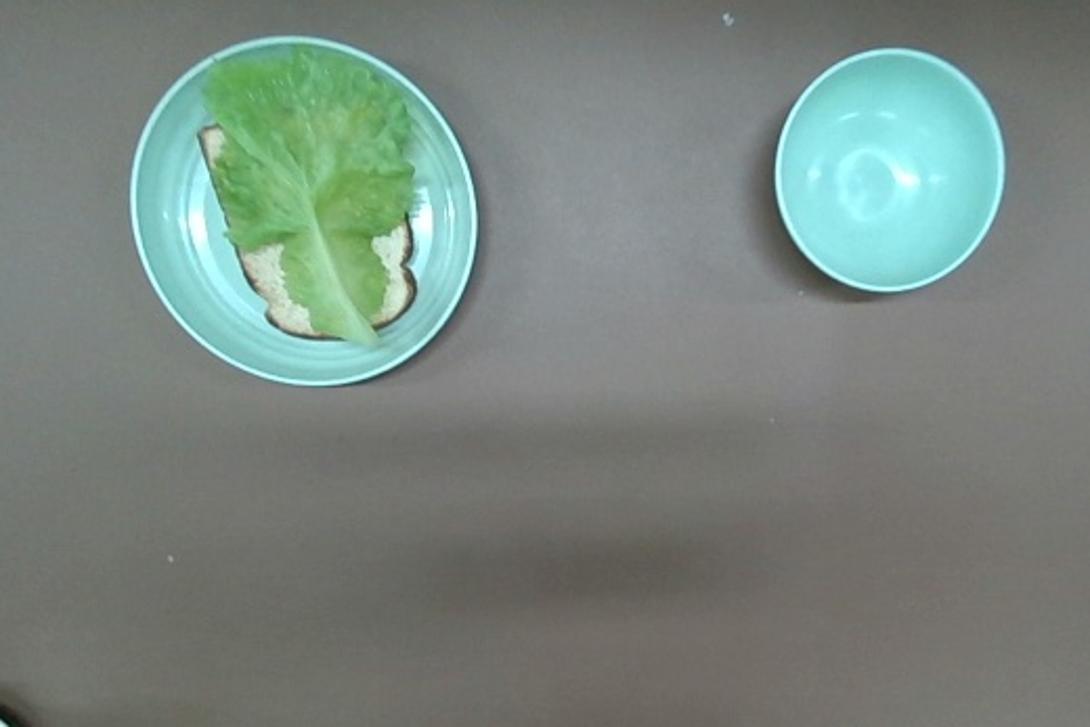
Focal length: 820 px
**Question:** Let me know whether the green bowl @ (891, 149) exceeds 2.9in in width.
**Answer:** yes

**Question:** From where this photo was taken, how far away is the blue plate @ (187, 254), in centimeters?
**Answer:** about 49.0cm

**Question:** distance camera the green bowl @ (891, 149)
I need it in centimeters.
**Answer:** about 49.7cm

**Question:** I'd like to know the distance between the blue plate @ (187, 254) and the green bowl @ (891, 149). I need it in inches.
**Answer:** about 17.1in

